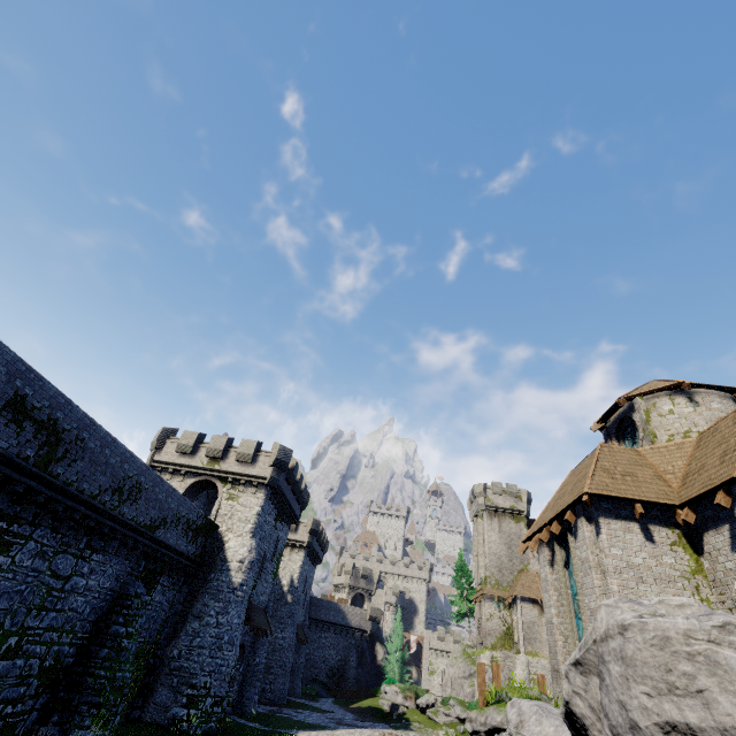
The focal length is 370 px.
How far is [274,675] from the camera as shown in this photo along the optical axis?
36.2 m

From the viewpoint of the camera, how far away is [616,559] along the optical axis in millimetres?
11844

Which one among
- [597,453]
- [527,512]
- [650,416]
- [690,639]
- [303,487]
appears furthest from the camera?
[527,512]

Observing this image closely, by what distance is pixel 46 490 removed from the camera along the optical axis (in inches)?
519

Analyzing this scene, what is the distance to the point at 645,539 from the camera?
1219 centimetres

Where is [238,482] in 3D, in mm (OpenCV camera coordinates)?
(-10113, 8944, 28766)

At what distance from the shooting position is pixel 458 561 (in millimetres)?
58750

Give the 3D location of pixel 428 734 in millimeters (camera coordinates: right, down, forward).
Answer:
(5165, 31337, 31484)

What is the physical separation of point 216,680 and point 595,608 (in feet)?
70.0

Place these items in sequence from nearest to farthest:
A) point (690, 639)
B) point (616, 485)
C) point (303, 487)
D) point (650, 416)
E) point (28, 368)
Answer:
point (690, 639), point (28, 368), point (616, 485), point (650, 416), point (303, 487)

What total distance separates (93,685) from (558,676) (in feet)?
61.5

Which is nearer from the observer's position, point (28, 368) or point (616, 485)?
point (28, 368)

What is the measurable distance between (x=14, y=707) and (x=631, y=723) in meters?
19.8

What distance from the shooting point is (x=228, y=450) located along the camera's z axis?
2986cm

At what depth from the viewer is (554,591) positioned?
595 inches

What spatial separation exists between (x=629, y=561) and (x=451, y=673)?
50.4 m

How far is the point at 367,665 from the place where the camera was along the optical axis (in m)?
52.8

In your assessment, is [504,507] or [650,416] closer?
[650,416]

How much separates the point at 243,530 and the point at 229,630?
19.4 ft

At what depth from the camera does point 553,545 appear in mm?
15766

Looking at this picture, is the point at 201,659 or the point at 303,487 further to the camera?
the point at 303,487

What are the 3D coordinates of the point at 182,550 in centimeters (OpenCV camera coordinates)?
(-1119, 1098, 2217)

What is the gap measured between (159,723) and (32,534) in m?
14.5
